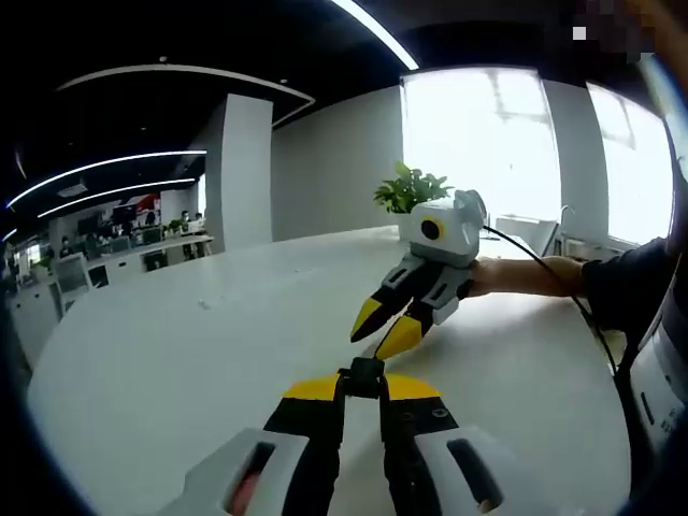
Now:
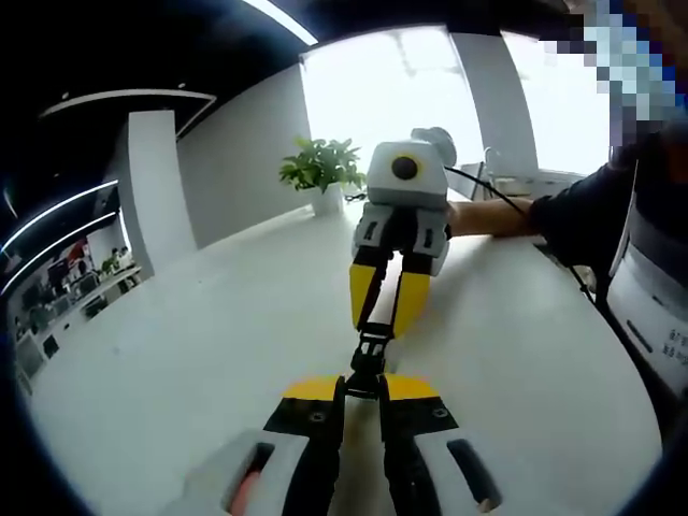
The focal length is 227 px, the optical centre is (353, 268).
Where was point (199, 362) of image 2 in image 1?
[312, 335]
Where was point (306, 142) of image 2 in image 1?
[404, 169]
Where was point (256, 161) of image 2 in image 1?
[347, 171]
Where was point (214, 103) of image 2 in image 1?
[313, 105]
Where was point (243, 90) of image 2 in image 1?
[343, 99]
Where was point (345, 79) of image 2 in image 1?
[443, 110]
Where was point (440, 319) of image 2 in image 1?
[498, 347]
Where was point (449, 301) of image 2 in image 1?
[506, 337]
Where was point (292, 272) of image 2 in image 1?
hidden
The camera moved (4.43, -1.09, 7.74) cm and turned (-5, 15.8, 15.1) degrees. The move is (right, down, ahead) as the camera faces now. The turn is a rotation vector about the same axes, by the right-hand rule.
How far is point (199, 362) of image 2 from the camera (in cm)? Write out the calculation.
Same point in image 1: (312, 335)
Lens distortion: too large to triangulate
Depth ≈ 15.6 cm
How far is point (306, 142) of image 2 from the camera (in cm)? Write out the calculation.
Same point in image 1: (404, 169)
Lens distortion: too large to triangulate
Depth ≈ 89.9 cm
